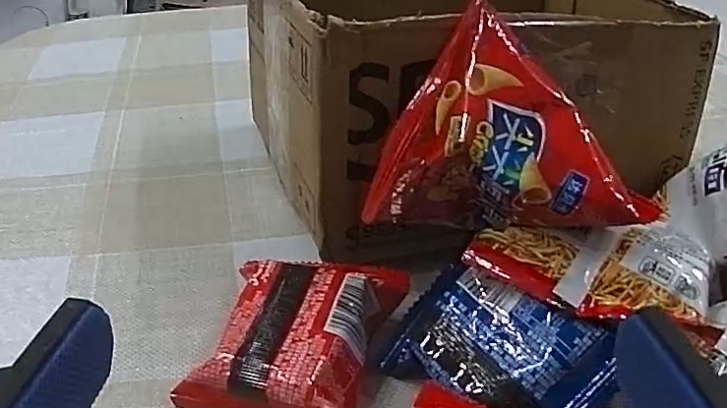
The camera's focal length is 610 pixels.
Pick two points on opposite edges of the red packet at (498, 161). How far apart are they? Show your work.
Real span ≈ 8.2 cm
Opposite edges: (426, 222), (571, 102)
Span in pixels = √((571 − 426)² + (222 − 102)²) = 188 px
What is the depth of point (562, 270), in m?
0.243
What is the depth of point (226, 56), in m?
0.608
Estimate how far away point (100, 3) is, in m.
2.000
